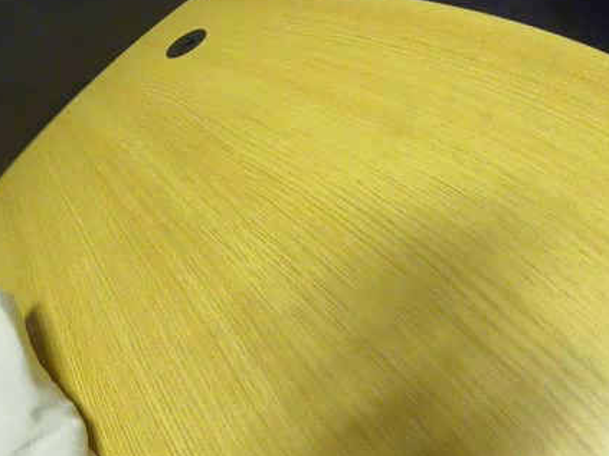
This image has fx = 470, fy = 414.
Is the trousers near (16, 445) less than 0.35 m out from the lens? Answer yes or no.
Yes.
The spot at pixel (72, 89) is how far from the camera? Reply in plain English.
Estimated at 0.563 m.
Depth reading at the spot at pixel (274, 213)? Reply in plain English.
0.279 m or so.
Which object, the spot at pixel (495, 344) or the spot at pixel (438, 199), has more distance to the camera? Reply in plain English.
The spot at pixel (438, 199) is further away.
